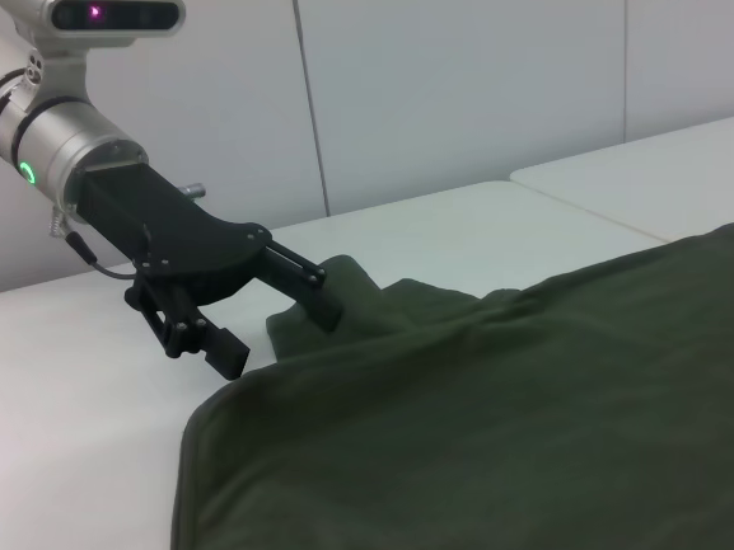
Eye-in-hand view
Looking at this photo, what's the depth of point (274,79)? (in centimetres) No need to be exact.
Around 79 centimetres.
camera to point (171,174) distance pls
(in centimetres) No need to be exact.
Around 79 centimetres.
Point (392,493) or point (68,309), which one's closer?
Point (392,493).
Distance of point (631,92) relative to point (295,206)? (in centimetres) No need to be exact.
Around 44 centimetres.
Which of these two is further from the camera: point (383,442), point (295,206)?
Point (295,206).
